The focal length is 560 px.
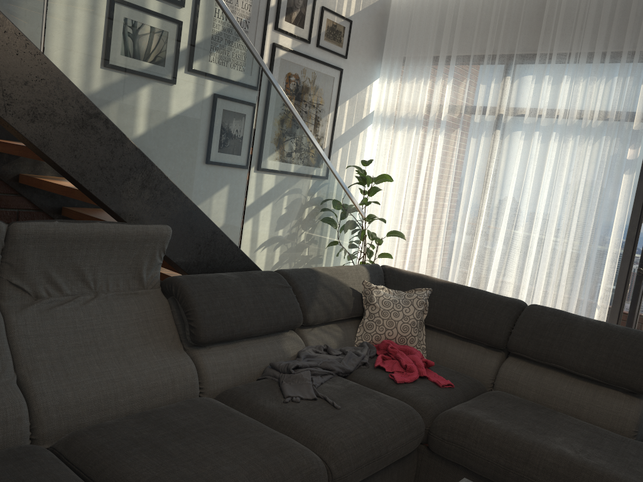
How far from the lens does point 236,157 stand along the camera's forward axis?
2747 millimetres

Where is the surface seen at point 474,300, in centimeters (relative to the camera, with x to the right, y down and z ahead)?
(84, 32, 304)

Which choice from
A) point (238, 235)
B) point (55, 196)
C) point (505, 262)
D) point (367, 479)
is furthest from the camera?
point (505, 262)

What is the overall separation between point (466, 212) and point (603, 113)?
1257 millimetres

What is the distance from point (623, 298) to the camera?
4197mm

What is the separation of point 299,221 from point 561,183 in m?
2.26

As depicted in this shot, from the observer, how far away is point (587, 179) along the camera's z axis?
414cm

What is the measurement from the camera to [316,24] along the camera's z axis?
462 cm

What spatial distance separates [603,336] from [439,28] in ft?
10.9

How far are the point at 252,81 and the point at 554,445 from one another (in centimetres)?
206

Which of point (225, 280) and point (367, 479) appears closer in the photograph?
point (367, 479)

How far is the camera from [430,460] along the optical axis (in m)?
2.30

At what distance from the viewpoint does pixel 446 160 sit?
4883 millimetres

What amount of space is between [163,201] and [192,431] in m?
1.04

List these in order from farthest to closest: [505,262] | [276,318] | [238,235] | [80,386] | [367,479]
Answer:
[505,262] > [238,235] > [276,318] > [367,479] > [80,386]

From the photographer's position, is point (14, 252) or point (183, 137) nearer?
point (14, 252)

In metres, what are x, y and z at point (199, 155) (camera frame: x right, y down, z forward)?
(-0.57, -0.40, 2.58)

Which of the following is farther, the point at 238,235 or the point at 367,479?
the point at 238,235

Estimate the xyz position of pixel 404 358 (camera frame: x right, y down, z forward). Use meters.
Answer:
(0.40, 0.57, 2.67)

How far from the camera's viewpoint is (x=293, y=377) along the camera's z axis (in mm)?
2272

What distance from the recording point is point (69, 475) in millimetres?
1488

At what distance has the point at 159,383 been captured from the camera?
81.1 inches

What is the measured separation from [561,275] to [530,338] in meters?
1.82
